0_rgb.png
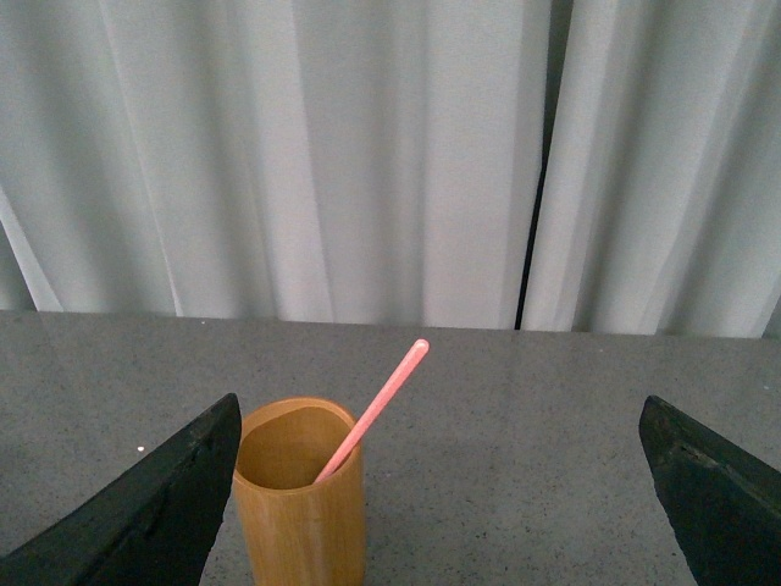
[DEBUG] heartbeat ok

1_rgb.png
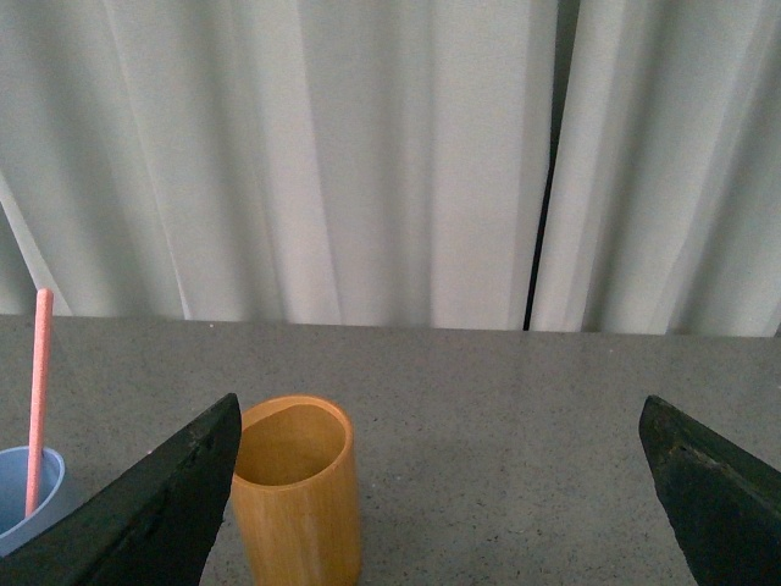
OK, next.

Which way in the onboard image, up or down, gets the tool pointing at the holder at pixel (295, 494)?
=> Down
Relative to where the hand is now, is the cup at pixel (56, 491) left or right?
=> Left
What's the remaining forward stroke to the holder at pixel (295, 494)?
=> ~9.5 cm
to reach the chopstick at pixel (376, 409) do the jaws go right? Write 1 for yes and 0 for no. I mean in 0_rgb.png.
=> 0
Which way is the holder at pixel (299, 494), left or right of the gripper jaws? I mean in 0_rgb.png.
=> Left
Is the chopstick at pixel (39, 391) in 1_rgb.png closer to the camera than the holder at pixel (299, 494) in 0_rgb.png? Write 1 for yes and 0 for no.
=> 0
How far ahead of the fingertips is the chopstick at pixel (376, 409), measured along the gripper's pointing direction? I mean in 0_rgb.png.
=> ~12.9 cm
